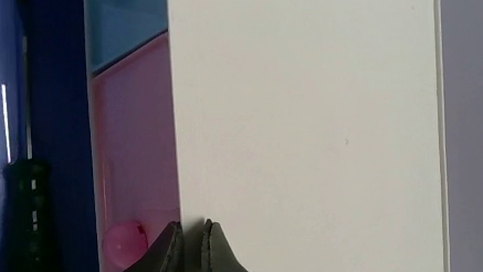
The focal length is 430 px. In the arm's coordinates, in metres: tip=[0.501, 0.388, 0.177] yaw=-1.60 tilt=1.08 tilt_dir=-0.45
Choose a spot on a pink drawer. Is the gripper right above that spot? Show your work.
Pink drawer: at (134, 156)
Going straight down, the gripper lands at: (193, 232)
Error right in the image ≈ -0.013 m
Error up in the image ≈ 0.028 m
Image right, in the arm's axes = (cos(yaw), sin(yaw)) = (cos(-1.60), sin(-1.60)) = (-0.029, -1.000)
Image up, in the arm's axes = (-sin(yaw), cos(yaw)) = (1.000, -0.029)
Move = error right × image right + error up × image up = -0.013 × (-0.029, -1.000) + 0.028 × (1.000, -0.029) = (0.028, 0.012) m
Goal = tip + move = (0.501, 0.388) + (0.028, 0.012) = (0.529, 0.400) m
Distance to move = √(0.028² + 0.012²) = 0.030 m
Lined up (within 0.02 m)? 0.030 ≥ 0.02, so no
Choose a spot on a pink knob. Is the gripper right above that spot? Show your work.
Pink knob: at (123, 240)
Going straight down, the gripper lands at: (193, 232)
Error right in the image ≈ -0.016 m
Error up in the image ≈ -0.003 m
Image right, in the arm's axes = (cos(yaw), sin(yaw)) = (cos(-1.60), sin(-1.60)) = (-0.029, -1.000)
Image up, in the arm's axes = (-sin(yaw), cos(yaw)) = (1.000, -0.029)
Move = error right × image right + error up × image up = -0.016 × (-0.029, -1.000) + (-0.003) × (1.000, -0.029) = (-0.003, 0.016) m
Goal = tip + move = (0.501, 0.388) + (-0.003, 0.016) = (0.498, 0.404) m
Distance to move = √((-0.003)² + 0.016²) = 0.016 m
Lined up (within 0.02 m)? 0.016 < 0.02, so yes
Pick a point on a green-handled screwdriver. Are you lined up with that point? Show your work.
Green-handled screwdriver: at (29, 228)
Going straight down, the gripper lands at: (193, 232)
Error right in the image ≈ -0.019 m
Error up in the image ≈ -0.004 m
Image right, in the arm's axes = (cos(yaw), sin(yaw)) = (cos(-1.60), sin(-1.60)) = (-0.029, -1.000)
Image up, in the arm's axes = (-sin(yaw), cos(yaw)) = (1.000, -0.029)
Move = error right × image right + error up × image up = -0.019 × (-0.029, -1.000) + (-0.004) × (1.000, -0.029) = (-0.003, 0.019) m
Goal = tip + move = (0.501, 0.388) + (-0.003, 0.019) = (0.498, 0.407) m
Distance to move = √((-0.003)² + 0.019²) = 0.019 m
Lined up (within 0.02 m)? 0.019 < 0.02, so yes
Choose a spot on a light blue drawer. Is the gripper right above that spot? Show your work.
Light blue drawer: at (128, 12)
Going straight down, the gripper lands at: (193, 232)
Error right in the image ≈ -0.018 m
Error up in the image ≈ 0.078 m
Image right, in the arm's axes = (cos(yaw), sin(yaw)) = (cos(-1.60), sin(-1.60)) = (-0.029, -1.000)
Image up, in the arm's axes = (-sin(yaw), cos(yaw)) = (1.000, -0.029)
Move = error right × image right + error up × image up = -0.018 × (-0.029, -1.000) + 0.078 × (1.000, -0.029) = (0.079, 0.016) m
Goal = tip + move = (0.501, 0.388) + (0.079, 0.016) = (0.580, 0.404) m
Distance to move = √(0.079² + 0.016²) = 0.081 m
Lined up (within 0.02 m)? 0.081 ≥ 0.02, so no
